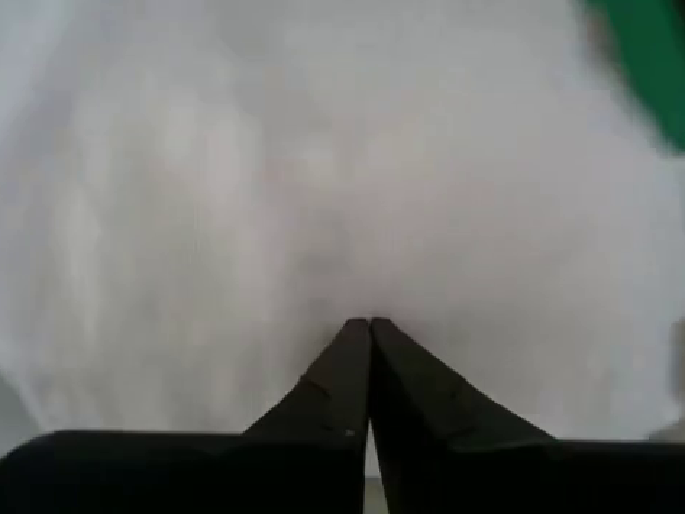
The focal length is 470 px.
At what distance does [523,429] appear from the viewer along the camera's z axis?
60 mm

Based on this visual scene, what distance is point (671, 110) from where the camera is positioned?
0.23m

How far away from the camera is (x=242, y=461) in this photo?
0.114 ft

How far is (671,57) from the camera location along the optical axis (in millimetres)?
240

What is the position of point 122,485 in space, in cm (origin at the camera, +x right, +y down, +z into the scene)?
(-1.7, 1.8, 3.5)

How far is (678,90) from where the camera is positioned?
0.767 feet

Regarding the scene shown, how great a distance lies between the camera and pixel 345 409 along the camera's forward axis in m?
0.07

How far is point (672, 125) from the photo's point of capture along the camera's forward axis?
228 mm

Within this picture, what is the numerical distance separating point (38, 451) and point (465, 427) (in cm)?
4.8

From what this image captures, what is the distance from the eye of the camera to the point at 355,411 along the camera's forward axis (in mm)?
65

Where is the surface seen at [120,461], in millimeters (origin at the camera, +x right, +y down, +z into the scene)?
(-17, 16, 34)

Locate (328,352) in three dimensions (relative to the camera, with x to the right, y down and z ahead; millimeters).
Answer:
(-3, 18, 86)

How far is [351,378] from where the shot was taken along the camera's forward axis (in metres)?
0.07
